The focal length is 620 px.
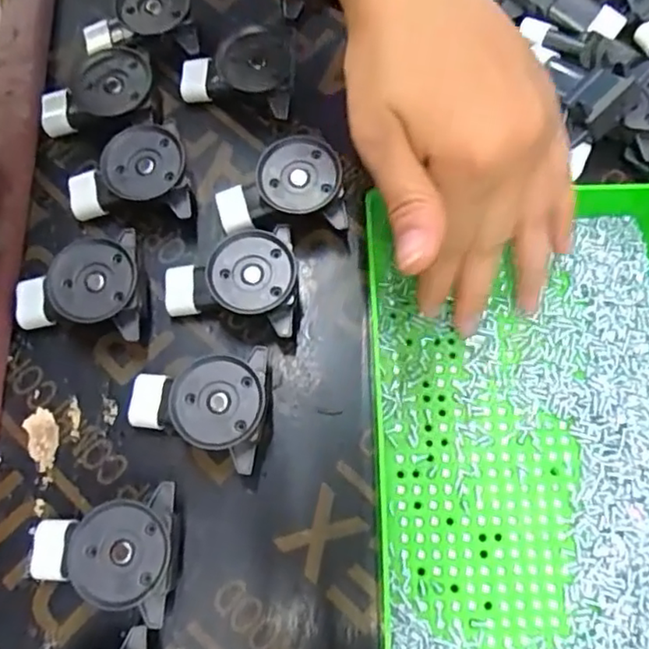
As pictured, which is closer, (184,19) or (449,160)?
(449,160)

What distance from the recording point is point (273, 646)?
27.3 centimetres

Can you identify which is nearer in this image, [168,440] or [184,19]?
[168,440]

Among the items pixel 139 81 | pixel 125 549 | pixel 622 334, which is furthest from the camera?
pixel 139 81

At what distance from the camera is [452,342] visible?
0.301m

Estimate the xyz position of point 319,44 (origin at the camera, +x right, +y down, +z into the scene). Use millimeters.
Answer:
(-3, -167, 369)

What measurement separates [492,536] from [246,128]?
0.254 m

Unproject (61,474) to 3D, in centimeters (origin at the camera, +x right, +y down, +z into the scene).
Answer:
(-12.7, 7.3, 29.8)

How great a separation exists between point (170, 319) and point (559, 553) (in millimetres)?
218

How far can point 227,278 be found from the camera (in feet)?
0.981

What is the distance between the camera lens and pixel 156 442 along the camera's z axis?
0.995 feet

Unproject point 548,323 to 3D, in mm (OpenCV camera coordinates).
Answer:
(109, 0, 302)

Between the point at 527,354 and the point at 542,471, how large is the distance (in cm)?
5.5

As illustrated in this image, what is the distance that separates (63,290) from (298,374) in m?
0.121

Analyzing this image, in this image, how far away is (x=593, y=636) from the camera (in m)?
0.259

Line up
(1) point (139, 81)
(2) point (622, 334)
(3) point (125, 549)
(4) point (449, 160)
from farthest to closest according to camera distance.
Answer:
1. (1) point (139, 81)
2. (2) point (622, 334)
3. (3) point (125, 549)
4. (4) point (449, 160)

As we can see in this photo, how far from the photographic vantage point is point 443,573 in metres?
0.272

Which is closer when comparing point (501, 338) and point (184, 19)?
point (501, 338)

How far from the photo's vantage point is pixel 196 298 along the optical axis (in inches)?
12.22

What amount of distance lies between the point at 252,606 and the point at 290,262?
0.160 m

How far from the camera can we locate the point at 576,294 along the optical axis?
1.005 ft

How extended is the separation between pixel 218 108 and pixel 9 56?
126mm

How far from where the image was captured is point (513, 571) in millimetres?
271
